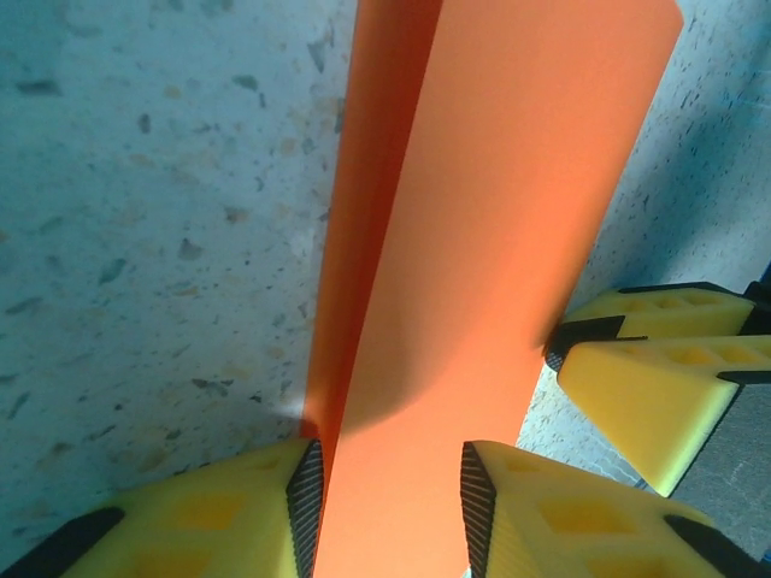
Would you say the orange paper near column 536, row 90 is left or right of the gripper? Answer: right
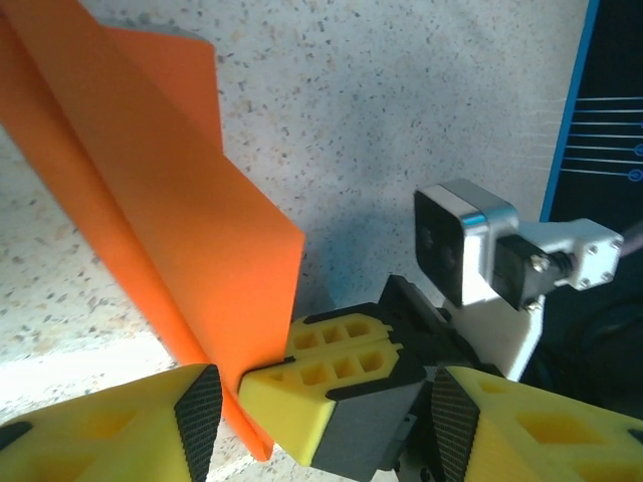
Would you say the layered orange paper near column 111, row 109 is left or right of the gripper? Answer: left
